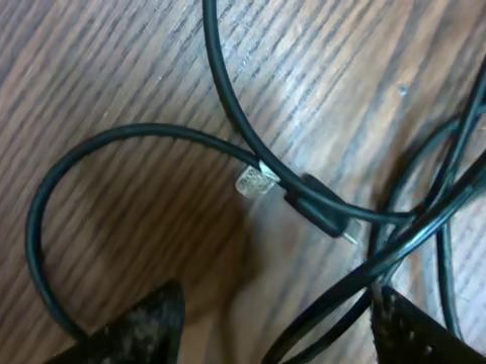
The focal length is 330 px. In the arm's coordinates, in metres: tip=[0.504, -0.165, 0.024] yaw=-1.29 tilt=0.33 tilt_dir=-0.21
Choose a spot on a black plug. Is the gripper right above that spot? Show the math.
Black plug: pixel (319, 206)
Spot straight below the gripper: (270, 263)
Error right in the picture ≈ 0.017 m
Error up in the picture ≈ 0.022 m
Picture right, in the arm's axes = (cos(yaw), sin(yaw)) = (cos(-1.29), sin(-1.29)) = (0.277, -0.961)
Picture up, in the arm's axes = (-sin(yaw), cos(yaw)) = (0.961, 0.277)
Move = error right × picture right + error up × picture up = 0.017 × (0.277, -0.961) + 0.022 × (0.961, 0.277) = (0.026, -0.010) m
Goal = tip + move = (0.504, -0.165) + (0.026, -0.010) = (0.530, -0.175) m
Length of the move = √(0.026² + (-0.010)²) = 0.028 m
Lined up (within 0.02 m)? 0.028 ≥ 0.02, so no
